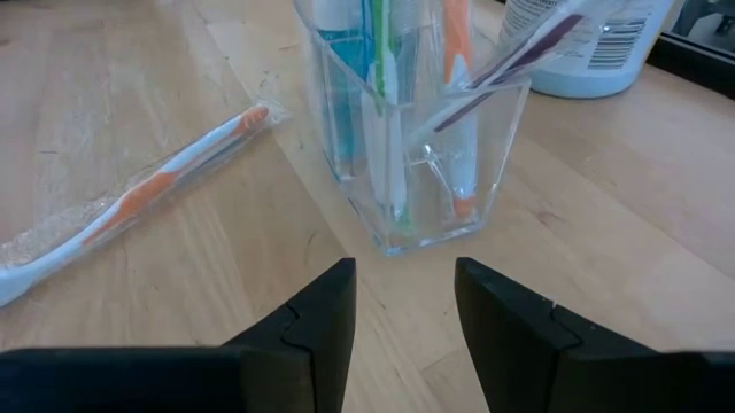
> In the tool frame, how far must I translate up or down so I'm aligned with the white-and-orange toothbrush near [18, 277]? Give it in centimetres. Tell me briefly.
Go 2.8 cm down.
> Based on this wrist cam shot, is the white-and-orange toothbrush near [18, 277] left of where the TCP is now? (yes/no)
Yes.
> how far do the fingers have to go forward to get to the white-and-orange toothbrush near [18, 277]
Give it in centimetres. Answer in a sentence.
Counting only the direction the gripper points, the white-and-orange toothbrush near [18, 277] is ahead of the jaw tips by 4.3 cm.
